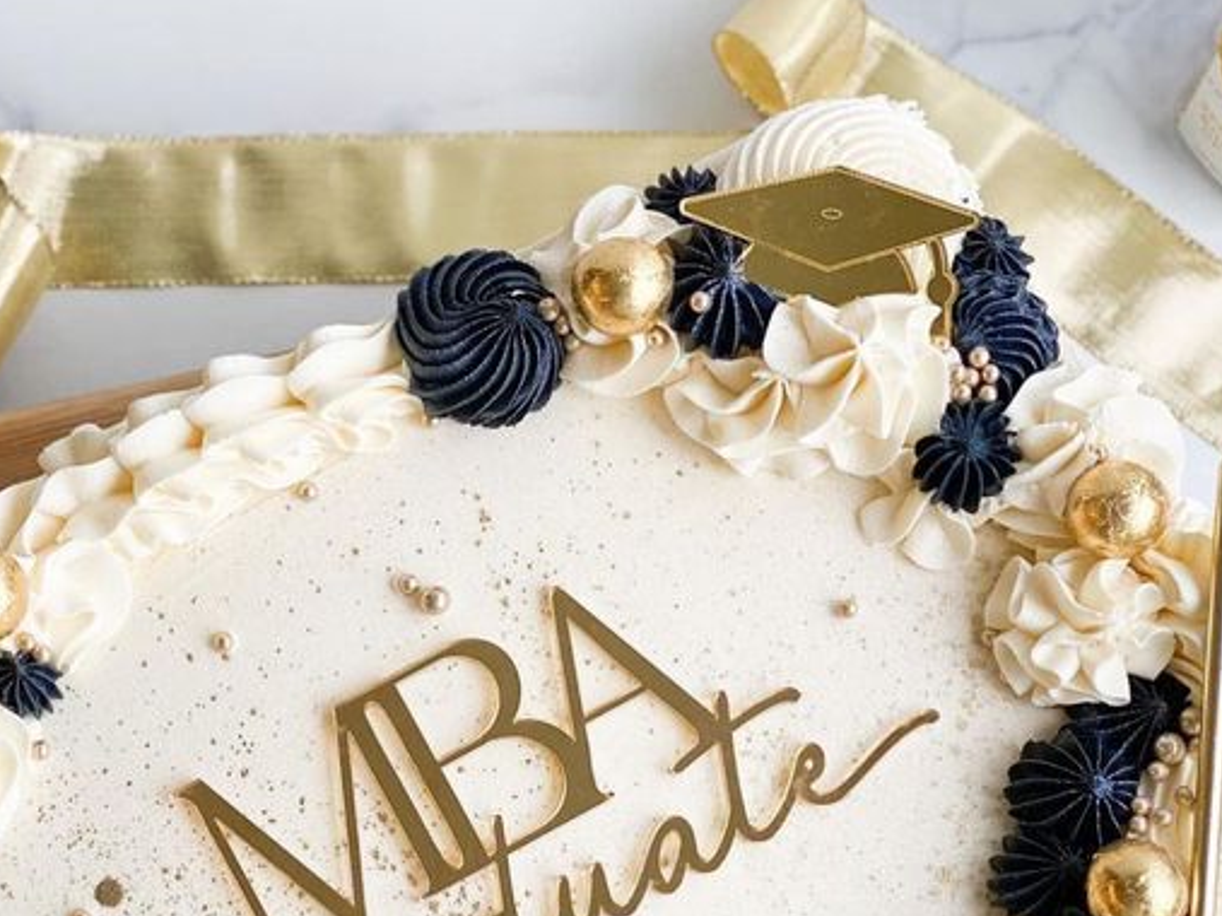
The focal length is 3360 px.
> Depth of the gold graduation cap topper seen at (x=837, y=235) from the viewer (millimeters)?
730mm
> Is the gold cake topper stick seen at (x=1211, y=801) less than 500mm away from where the picture was taken?
no
> If I drew a straight line from the gold cake topper stick seen at (x=1211, y=801) to the gold graduation cap topper seen at (x=837, y=235), how long would it be (millimeters)?
146mm
> How far does the spot at pixel (x=251, y=87) lie from the point of view of this shot (millimeters)?
913mm
